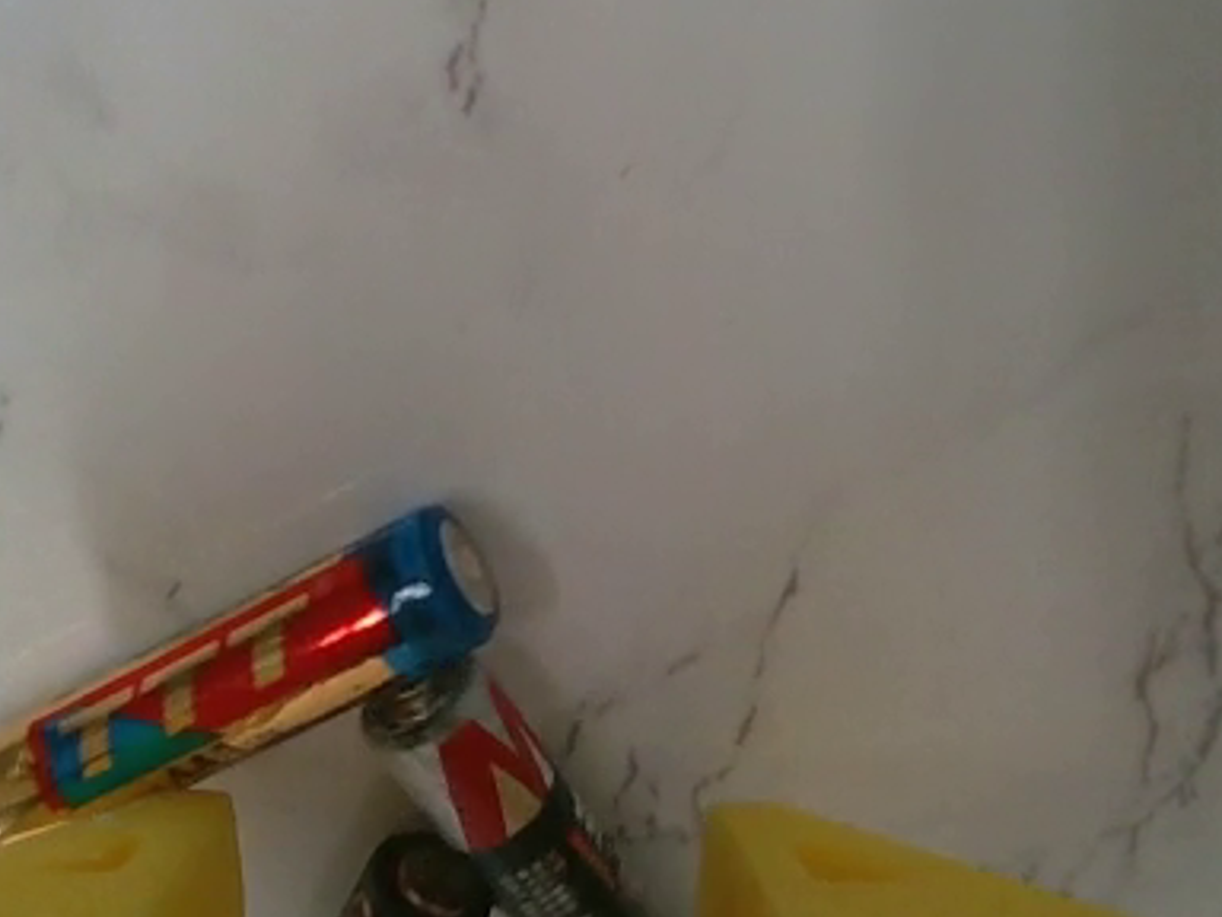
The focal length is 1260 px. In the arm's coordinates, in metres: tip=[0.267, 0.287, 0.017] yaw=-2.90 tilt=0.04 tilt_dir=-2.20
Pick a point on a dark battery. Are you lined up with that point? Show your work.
Dark battery: at (418, 905)
Going straight down, the gripper lands at: (472, 857)
Offset right in the picture ≈ -0.004 m
Offset up in the picture ≈ -0.005 m
Picture right, in the arm's axes = (cos(yaw), sin(yaw)) = (cos(-2.90), sin(-2.90)) = (-0.971, -0.239)
Picture up, in the arm's axes = (-sin(yaw), cos(yaw)) = (0.239, -0.971)
Move = offset right × picture right + offset up × picture up = -0.004 × (-0.971, -0.239) + (-0.005) × (0.239, -0.971) = (0.003, 0.006) m
Goal = tip + move = (0.267, 0.287) + (0.003, 0.006) = (0.270, 0.293) m
Distance to move = √(0.003² + 0.006²) = 0.007 m
Lined up (within 0.02 m)? 0.007 < 0.02, so yes
